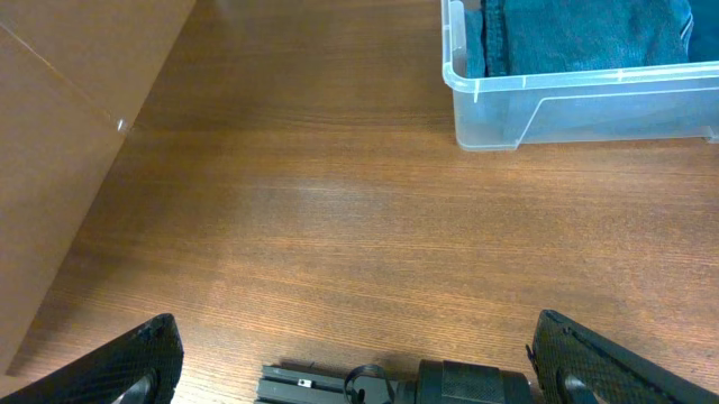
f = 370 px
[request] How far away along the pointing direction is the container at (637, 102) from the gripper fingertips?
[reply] About 291 millimetres
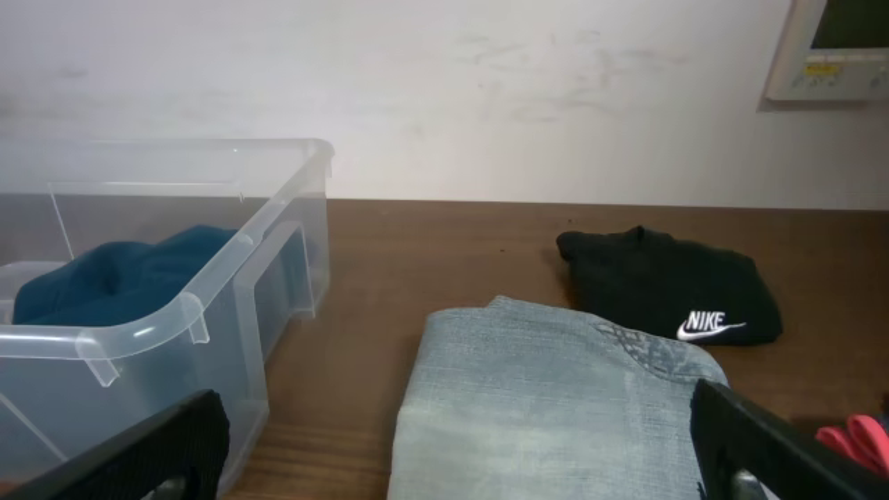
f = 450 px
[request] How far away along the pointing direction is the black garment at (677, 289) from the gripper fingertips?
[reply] About 265 millimetres
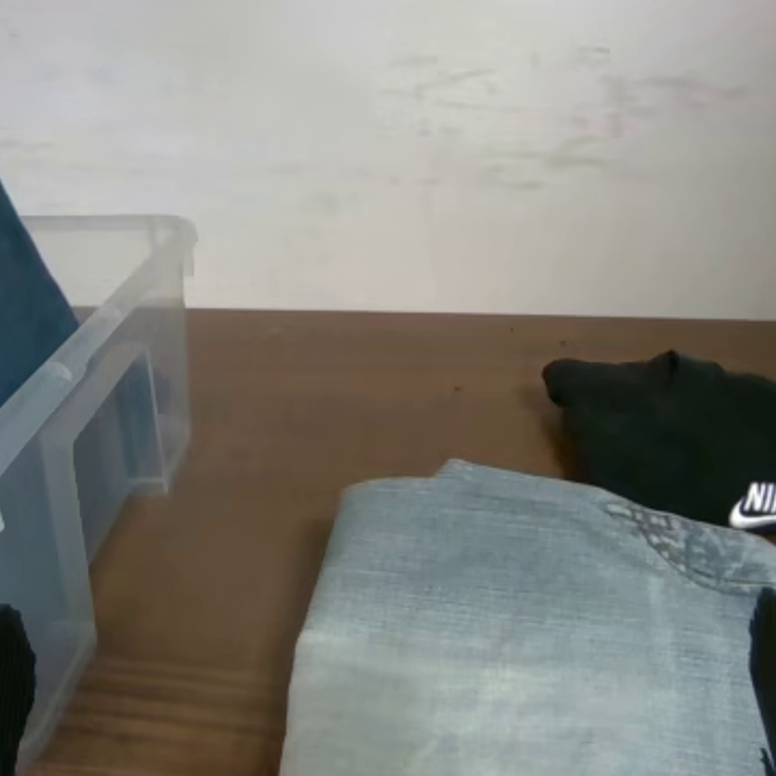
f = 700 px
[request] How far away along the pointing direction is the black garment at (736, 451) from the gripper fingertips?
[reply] About 262 millimetres
